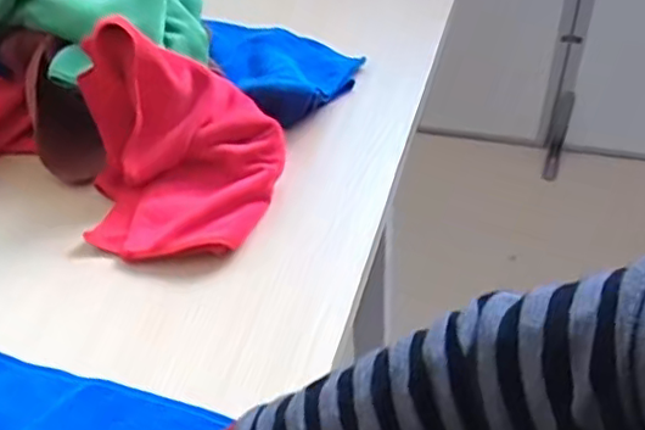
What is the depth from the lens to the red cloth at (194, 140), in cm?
65.9
